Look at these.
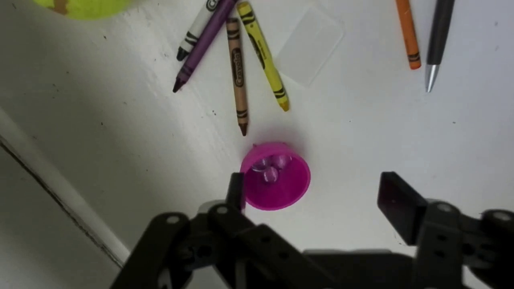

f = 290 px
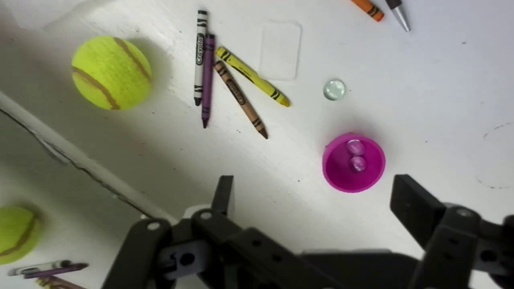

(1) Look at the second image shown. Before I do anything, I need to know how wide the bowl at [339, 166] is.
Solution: about 6.1 cm
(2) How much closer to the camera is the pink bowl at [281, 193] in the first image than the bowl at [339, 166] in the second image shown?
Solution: 5.6 cm
